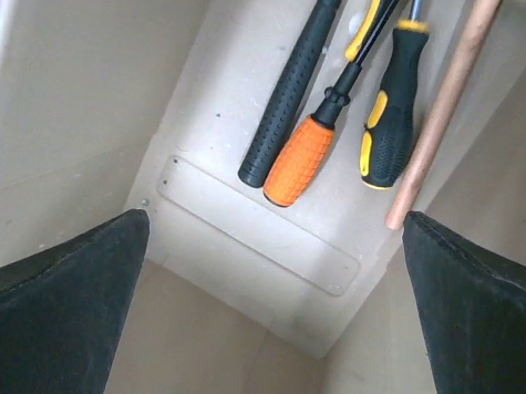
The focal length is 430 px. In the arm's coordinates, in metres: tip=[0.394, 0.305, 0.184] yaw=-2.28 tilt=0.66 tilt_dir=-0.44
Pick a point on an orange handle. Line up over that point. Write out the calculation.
Orange handle: pixel (294, 169)
Where the gripper would land: (324, 151)
Gap right in the picture ≈ -0.019 m
Gap up in the picture ≈ -0.013 m
Picture right, in the arm's axes = (cos(yaw), sin(yaw)) = (cos(-2.28), sin(-2.28)) = (-0.651, -0.759)
Picture up, in the arm's axes = (-sin(yaw), cos(yaw)) = (0.759, -0.651)
Move = gap right * picture right + gap up * picture up = -0.019 * (-0.651, -0.759) + (-0.013) * (0.759, -0.651) = (0.003, 0.023) m
Target = tip + move = (0.394, 0.305) + (0.003, 0.023) = (0.397, 0.328) m
Distance to move = sqrt(0.003^2 + 0.023^2) = 0.023 m
Already lined up (within 0.02 m)? 0.023 >= 0.02, so no
